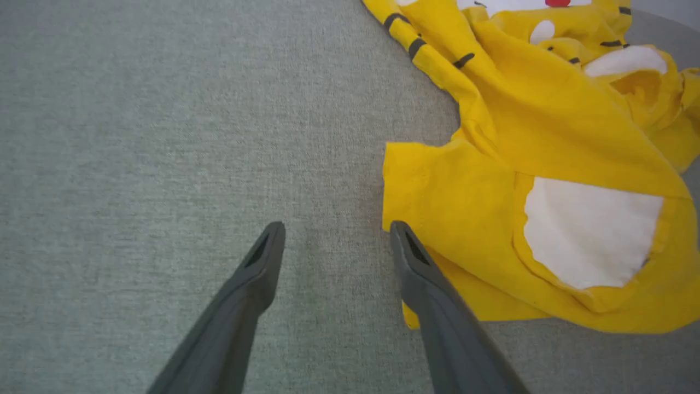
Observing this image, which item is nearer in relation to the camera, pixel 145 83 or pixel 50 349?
pixel 50 349

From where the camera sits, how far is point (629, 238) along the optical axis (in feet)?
0.433

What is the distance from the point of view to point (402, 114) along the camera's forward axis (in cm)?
17.4

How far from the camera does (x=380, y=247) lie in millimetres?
144

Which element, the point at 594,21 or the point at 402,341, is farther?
the point at 594,21

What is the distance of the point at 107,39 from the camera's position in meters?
0.171

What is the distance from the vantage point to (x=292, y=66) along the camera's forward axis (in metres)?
0.178

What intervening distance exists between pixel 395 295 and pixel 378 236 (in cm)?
3.1

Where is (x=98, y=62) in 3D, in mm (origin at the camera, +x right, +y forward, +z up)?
(-154, 162, 80)

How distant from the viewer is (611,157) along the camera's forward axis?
137 mm

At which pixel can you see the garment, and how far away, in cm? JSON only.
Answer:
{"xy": [476, 192], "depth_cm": 13.3}

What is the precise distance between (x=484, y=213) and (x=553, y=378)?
10.2cm

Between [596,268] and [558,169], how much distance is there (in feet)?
0.182

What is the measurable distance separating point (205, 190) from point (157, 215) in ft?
0.082

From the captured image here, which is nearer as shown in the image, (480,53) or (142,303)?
(142,303)

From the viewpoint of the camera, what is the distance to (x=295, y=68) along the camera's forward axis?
0.177m

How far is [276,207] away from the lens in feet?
0.467

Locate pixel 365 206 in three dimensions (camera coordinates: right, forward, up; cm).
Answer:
(1.0, 15.0, -0.9)
